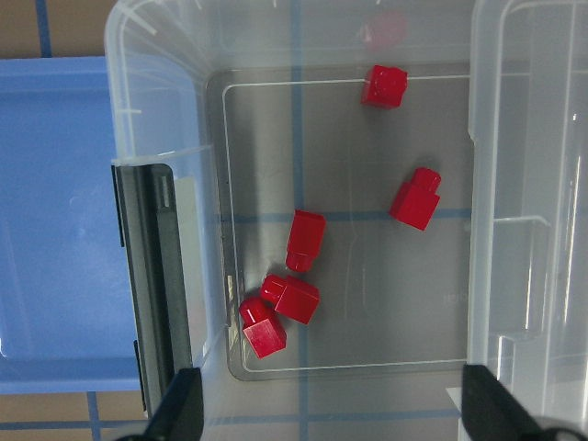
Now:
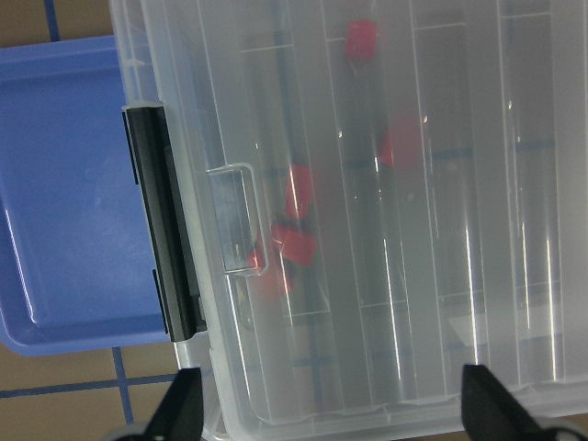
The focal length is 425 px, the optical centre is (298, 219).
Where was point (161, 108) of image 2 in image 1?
[155, 165]
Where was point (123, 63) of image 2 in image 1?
[116, 113]
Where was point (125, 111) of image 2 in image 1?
[114, 166]
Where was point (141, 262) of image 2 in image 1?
[124, 301]
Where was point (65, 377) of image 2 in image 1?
[34, 415]
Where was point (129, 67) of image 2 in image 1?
[122, 117]
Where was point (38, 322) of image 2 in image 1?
[8, 356]
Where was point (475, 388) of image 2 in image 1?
on the gripper
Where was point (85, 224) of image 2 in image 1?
[66, 256]
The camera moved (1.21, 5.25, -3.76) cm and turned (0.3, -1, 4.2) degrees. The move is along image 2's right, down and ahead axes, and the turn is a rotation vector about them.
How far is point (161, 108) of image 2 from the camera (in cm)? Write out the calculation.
Same point in image 1: (155, 165)
Lens distortion: small
With the camera's turn undone = (155, 165) rotated by (-0.3, 1, -4.2) degrees = (160, 178)
Disparity in y = 178 - 108 = 70 px
Pixels from centre = 178 - 219 = -41 px
Depth = (focal length * move down - pixels from centre * move ahead) / disparity = (425 * 5.25 - (-41) * (-3.76)) / 70 = (2231.25 - 154.16) / 70 = 2077.09 / 70 = 29.7 cm
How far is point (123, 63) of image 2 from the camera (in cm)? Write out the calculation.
Same point in image 1: (116, 113)
Lens distortion: small
With the camera's turn undone = (116, 113) rotated by (-0.3, 1, -4.2) degrees = (118, 129)
Disparity in y = 129 - 63 = 66 px
Pixels from centre = 129 - 219 = -90 px
Depth = (focal length * move down - pixels from centre * move ahead) / disparity = (425 * 5.25 - (-90) * (-3.76)) / 66 = (2231.25 - 338.4) / 66 = 1892.85 / 66 = 28.7 cm
